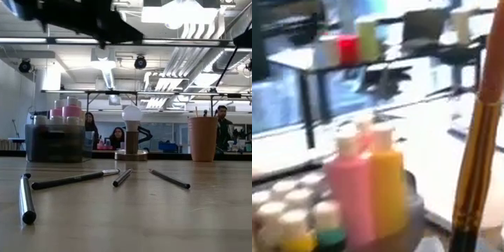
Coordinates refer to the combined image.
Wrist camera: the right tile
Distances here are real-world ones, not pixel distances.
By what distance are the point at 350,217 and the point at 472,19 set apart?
265.1 cm

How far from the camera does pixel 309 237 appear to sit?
0.472 meters

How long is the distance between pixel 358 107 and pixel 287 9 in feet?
11.535

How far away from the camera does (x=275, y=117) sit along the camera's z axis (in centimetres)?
362.0

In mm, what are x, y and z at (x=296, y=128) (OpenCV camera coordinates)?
(-635, 32, 3683)

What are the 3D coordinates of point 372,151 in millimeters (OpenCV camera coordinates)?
(-5, 30, 523)

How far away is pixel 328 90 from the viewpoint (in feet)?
12.297

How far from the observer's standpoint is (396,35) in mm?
3029

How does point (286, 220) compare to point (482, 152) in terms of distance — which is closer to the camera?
point (482, 152)

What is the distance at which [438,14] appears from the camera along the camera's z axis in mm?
2962

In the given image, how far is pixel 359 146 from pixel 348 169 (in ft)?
0.114

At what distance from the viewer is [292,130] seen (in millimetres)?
3659

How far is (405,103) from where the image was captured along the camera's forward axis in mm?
4106

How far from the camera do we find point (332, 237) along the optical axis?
481 mm

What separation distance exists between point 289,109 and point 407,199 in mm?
3195
